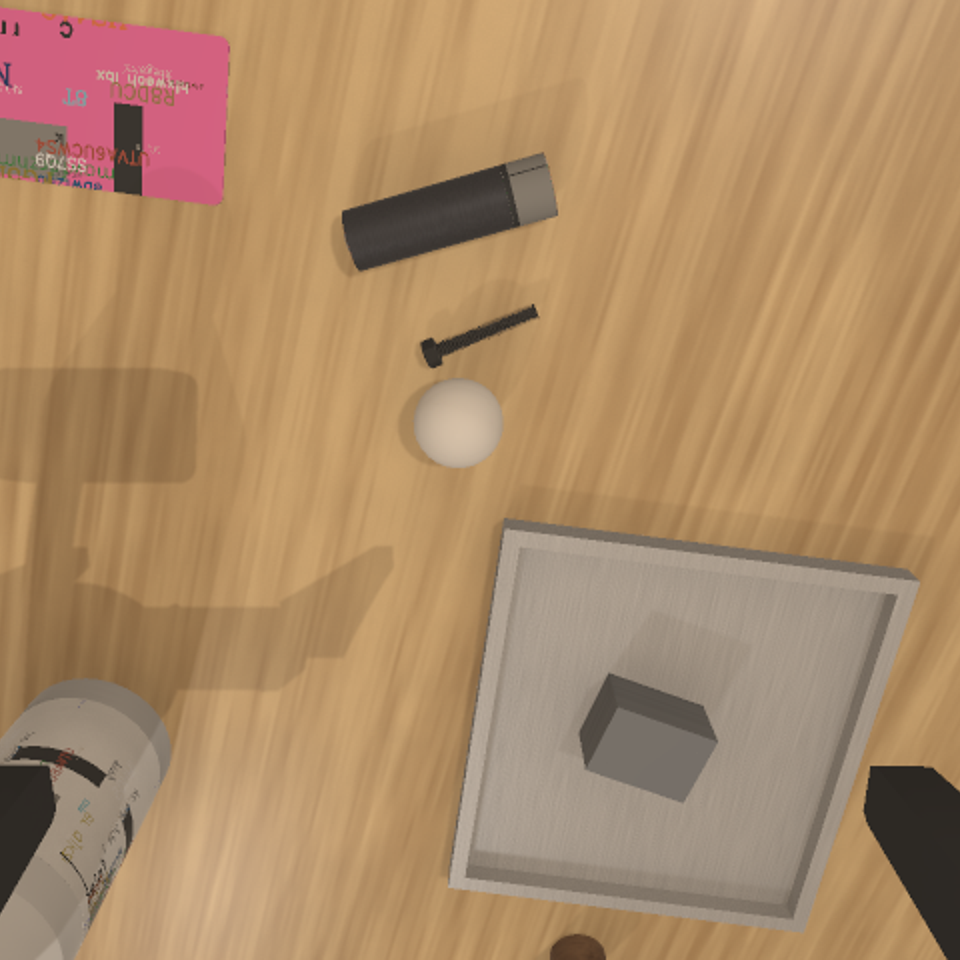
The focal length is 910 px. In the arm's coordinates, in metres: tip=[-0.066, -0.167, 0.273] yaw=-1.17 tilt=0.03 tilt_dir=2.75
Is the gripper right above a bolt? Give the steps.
Bolt: pixel (475, 337)
Where the gripper would land: (467, 387)
Error right in the picture ≈ 0.002 m
Error up in the picture ≈ 0.014 m
Picture right, in the arm's axes = (cos(yaw), sin(yaw)) = (cos(-1.17), sin(-1.17)) = (0.390, -0.921)
Picture up, in the arm's axes = (-sin(yaw), cos(yaw)) = (0.921, 0.390)
Move = error right × picture right + error up × picture up = 0.002 × (0.390, -0.921) + 0.014 × (0.921, 0.390) = (0.014, 0.004) m
Target = tip + move = (-0.066, -0.167) + (0.014, 0.004) = (-0.052, -0.163) m
Distance to move = √(0.014² + 0.004²) = 0.015 m
Lined up (within 0.02 m)? 0.015 < 0.02, so yes
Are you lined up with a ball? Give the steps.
Ball: pixel (459, 423)
Where the gripper would land: (467, 387)
Error right in the picture ≈ -0.003 m
Error up in the picture ≈ -0.011 m
Picture right, in the arm's axes = (cos(yaw), sin(yaw)) = (cos(-1.17), sin(-1.17)) = (0.390, -0.921)
Picture up, in the arm's axes = (-sin(yaw), cos(yaw)) = (0.921, 0.390)
Move = error right × picture right + error up × picture up = -0.003 × (0.390, -0.921) + (-0.011) × (0.921, 0.390) = (-0.011, -0.002) m
Target = tip + move = (-0.066, -0.167) + (-0.011, -0.002) = (-0.077, -0.169) m
Distance to move = √((-0.011)² + (-0.002)²) = 0.011 m
Lined up (within 0.02 m)? 0.011 < 0.02, so yes
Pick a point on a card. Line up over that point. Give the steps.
Card: pixel (101, 105)
Where the gripper would land: (467, 387)
Error right in the picture ≈ -0.126 m
Error up in the picture ≈ 0.093 m
Picture right, in the arm's axes = (cos(yaw), sin(yaw)) = (cos(-1.17), sin(-1.17)) = (0.390, -0.921)
Picture up, in the arm's axes = (-sin(yaw), cos(yaw)) = (0.921, 0.390)
Move = error right × picture right + error up × picture up = -0.126 × (0.390, -0.921) + 0.093 × (0.921, 0.390) = (0.037, 0.152) m
Target = tip + move = (-0.066, -0.167) + (0.037, 0.152) = (-0.029, -0.015) m
Distance to move = √(0.037² + 0.152²) = 0.156 m
Lined up before the move (within 0.02 m)? 0.156 ≥ 0.02, so no
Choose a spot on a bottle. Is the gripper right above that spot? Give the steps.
Bottle: pixel (95, 809)
Where the gripper would land: (467, 387)
Error right in the picture ≈ -0.135 m
Error up in the picture ≈ -0.147 m
Picture right, in the arm's axes = (cos(yaw), sin(yaw)) = (cos(-1.17), sin(-1.17)) = (0.390, -0.921)
Picture up, in the arm's axes = (-sin(yaw), cos(yaw)) = (0.921, 0.390)
Move = error right × picture right + error up × picture up = -0.135 × (0.390, -0.921) + (-0.147) × (0.921, 0.390) = (-0.188, 0.067) m
Target = tip + move = (-0.066, -0.167) + (-0.188, 0.067) = (-0.254, -0.100) m
Distance to move = √((-0.188)² + 0.067²) = 0.200 m
Lined up (within 0.02 m)? 0.200 ≥ 0.02, so no
